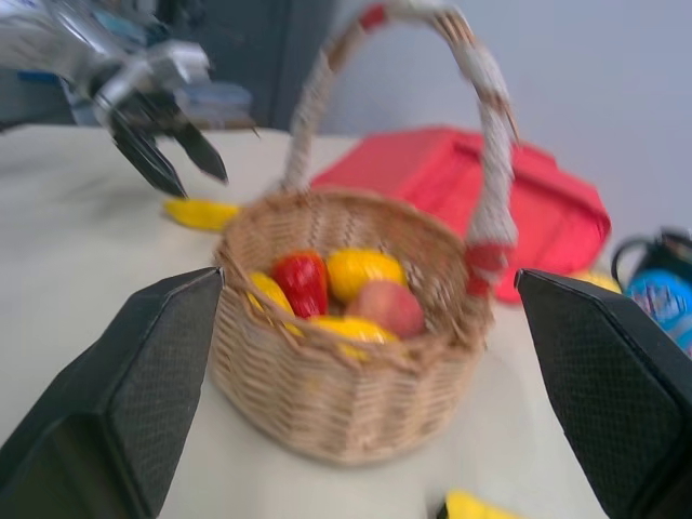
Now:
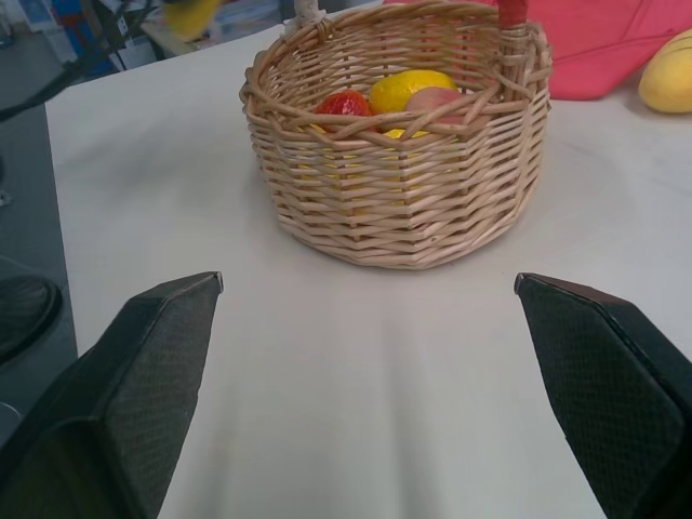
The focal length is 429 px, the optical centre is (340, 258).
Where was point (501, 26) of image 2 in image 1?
[467, 287]
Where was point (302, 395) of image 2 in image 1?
out of view
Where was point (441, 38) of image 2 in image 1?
[403, 233]
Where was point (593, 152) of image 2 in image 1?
[506, 364]
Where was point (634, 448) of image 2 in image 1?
on the gripper
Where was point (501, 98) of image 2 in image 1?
[451, 342]
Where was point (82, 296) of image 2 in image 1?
out of view
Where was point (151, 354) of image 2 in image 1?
on the gripper
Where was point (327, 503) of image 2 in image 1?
out of view
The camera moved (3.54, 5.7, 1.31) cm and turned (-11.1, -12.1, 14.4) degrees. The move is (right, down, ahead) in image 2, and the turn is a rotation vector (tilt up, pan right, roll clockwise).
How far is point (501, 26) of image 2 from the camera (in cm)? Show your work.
In image 1: (467, 287)
Lens distortion: small
With the camera's turn undone = (467, 287) rotated by (11.1, 12.1, -14.4) degrees = (568, 155)
Parallax in y = 155 − 26 = 129 px
Pixels from centre = 155 − 258 = -103 px
Depth = (focal length × move down − pixels from centre × move ahead) ÷ parallax = (429 × 5.7 − (-103) × 1.31) ÷ 129 = (2445.3 − (-134.93)) ÷ 129 = 2580.23 ÷ 129 = 20.0 cm
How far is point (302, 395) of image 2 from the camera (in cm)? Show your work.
In image 1: out of view, so can't triangulate
Depth by eye ≈ 21.6 cm
